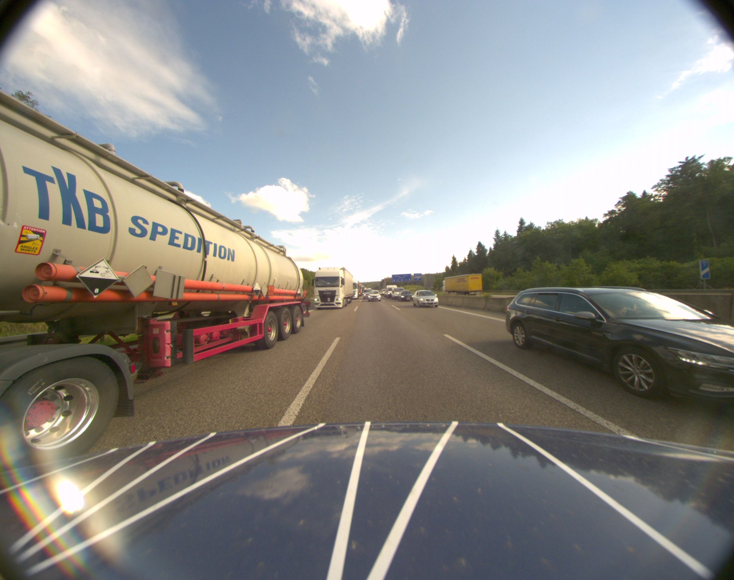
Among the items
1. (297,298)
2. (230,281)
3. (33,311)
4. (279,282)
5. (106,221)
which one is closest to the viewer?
(33,311)

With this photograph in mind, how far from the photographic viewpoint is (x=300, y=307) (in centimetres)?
1023

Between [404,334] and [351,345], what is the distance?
245 centimetres

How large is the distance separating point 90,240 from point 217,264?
228 centimetres

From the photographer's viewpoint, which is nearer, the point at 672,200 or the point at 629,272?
the point at 629,272

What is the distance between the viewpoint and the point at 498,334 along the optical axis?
8.93m

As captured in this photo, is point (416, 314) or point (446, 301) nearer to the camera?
point (416, 314)

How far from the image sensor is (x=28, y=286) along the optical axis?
228 cm

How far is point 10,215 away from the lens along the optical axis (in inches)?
86.4

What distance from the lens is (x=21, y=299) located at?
2405 millimetres

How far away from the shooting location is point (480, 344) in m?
7.54

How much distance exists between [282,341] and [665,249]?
7853 centimetres

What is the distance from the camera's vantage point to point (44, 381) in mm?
2245

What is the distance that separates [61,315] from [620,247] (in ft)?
304

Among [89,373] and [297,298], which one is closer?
[89,373]

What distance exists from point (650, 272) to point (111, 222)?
5225 cm

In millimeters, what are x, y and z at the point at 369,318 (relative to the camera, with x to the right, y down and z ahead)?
(75, 1532, 15464)

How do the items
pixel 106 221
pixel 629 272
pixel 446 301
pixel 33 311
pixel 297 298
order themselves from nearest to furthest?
1. pixel 33 311
2. pixel 106 221
3. pixel 297 298
4. pixel 446 301
5. pixel 629 272

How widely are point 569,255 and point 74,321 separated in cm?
9195

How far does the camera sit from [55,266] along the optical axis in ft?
8.32

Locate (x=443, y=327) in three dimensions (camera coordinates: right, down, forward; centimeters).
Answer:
(320, 146, 1097)

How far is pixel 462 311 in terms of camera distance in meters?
17.6

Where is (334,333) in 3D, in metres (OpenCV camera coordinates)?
(-1.37, 1.62, 10.22)
